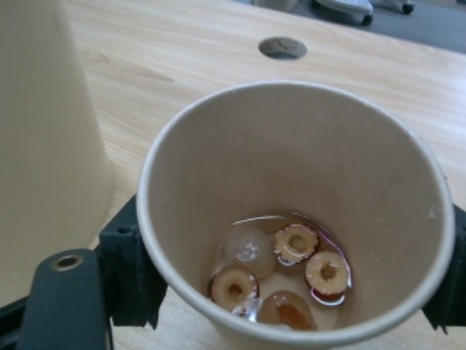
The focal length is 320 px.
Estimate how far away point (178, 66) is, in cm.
29.0
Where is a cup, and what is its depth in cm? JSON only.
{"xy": [277, 146], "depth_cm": 11.6}
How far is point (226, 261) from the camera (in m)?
0.136
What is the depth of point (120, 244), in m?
0.068
